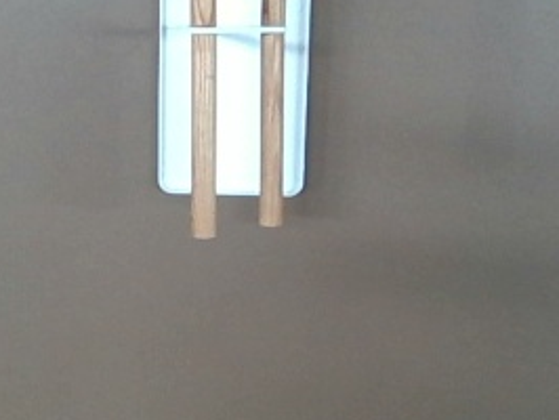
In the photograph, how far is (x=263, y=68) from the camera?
508mm

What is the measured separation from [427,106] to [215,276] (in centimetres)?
20.1

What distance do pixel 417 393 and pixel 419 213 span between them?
0.144 meters

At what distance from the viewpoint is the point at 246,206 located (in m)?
0.608

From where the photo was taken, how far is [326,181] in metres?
0.606

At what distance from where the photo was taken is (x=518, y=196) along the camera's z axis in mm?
616

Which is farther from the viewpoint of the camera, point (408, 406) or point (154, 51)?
point (408, 406)

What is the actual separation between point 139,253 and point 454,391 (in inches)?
10.47

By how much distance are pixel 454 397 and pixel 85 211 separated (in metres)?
0.319

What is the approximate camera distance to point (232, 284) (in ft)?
2.039

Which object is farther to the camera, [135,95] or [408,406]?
[408,406]

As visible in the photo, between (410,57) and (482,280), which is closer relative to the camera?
(410,57)

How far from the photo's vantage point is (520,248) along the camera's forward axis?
625 mm

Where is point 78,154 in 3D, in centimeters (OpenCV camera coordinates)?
(-14.9, -4.1, 59.4)

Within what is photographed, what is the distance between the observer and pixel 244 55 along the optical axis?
1.766ft

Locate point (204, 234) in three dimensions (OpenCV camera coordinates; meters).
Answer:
(-0.045, 0.014, 0.491)

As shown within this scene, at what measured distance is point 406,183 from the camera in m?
0.610

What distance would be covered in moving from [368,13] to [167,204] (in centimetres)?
20.2

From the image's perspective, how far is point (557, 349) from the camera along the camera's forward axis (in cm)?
64.4

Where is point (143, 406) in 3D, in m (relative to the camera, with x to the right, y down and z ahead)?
(-0.107, 0.154, 0.641)

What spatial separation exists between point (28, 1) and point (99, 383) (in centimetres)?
29.6
